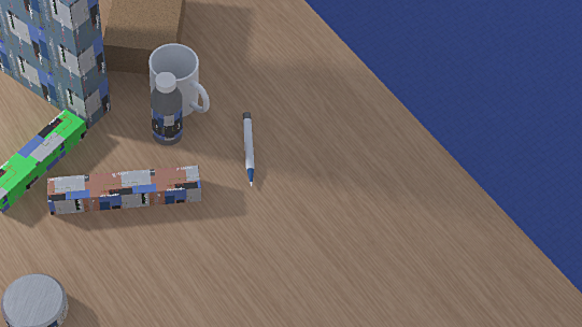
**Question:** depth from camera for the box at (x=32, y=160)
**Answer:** 1.36 meters

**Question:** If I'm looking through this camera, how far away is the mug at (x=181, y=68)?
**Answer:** 1.48 meters

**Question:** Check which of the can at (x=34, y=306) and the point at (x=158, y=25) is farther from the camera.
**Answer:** the point at (x=158, y=25)

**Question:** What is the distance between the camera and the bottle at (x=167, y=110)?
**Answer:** 1.36 meters

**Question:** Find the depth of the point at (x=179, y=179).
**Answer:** 1.36 meters

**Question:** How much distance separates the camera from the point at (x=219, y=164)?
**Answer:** 1.43 meters

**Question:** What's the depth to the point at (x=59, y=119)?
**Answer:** 1.40 meters

